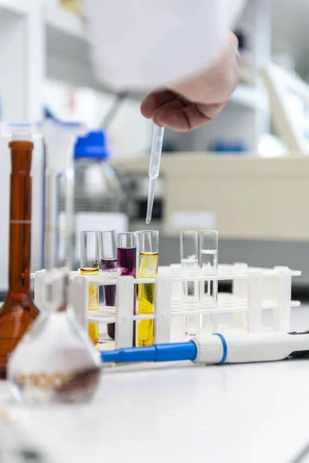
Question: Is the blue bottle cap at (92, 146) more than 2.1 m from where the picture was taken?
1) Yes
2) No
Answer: 2) No

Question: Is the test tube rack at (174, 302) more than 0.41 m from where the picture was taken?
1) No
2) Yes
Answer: 2) Yes

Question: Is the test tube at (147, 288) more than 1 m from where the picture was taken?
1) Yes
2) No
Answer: 2) No

